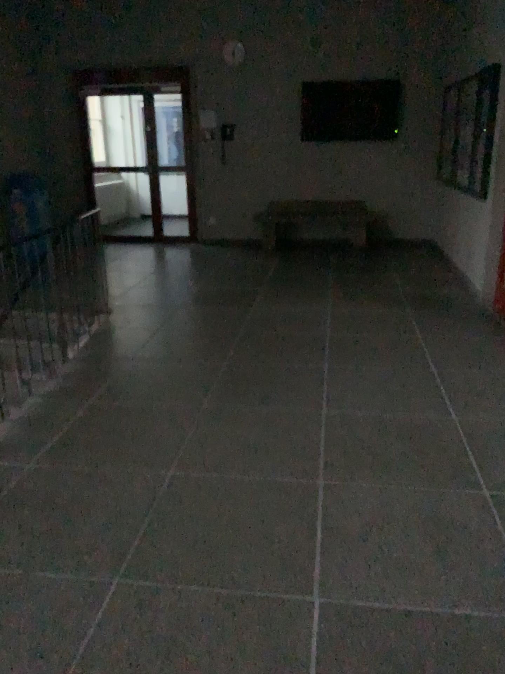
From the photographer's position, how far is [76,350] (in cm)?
407

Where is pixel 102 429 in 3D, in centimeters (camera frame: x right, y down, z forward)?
(-79, 53, 299)

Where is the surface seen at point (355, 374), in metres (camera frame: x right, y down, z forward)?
(0.66, 0.28, 3.59)

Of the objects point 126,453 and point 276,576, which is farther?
point 126,453

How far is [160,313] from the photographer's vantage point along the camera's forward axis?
4.88 metres

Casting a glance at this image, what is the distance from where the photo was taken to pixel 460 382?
3428 mm

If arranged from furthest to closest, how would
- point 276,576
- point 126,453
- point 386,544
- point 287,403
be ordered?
point 287,403
point 126,453
point 386,544
point 276,576

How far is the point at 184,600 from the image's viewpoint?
186 centimetres

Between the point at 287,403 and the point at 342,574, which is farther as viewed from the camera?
the point at 287,403

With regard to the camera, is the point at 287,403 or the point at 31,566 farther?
the point at 287,403

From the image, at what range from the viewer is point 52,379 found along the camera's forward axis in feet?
12.0

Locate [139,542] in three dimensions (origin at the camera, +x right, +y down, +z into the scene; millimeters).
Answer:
(-423, 803, 2135)

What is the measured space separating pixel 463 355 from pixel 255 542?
7.56 feet

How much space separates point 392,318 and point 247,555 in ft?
9.78

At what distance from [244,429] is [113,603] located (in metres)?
1.24

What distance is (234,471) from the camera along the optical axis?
2.59 meters

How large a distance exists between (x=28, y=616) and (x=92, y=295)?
3015mm

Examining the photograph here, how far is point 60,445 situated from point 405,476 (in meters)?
1.67

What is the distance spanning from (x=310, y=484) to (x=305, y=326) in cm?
217

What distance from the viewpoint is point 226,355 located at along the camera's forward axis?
3.97 m

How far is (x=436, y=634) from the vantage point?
171 centimetres

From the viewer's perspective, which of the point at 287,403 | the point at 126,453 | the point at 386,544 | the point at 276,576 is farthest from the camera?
the point at 287,403

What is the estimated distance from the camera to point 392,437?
9.28 feet
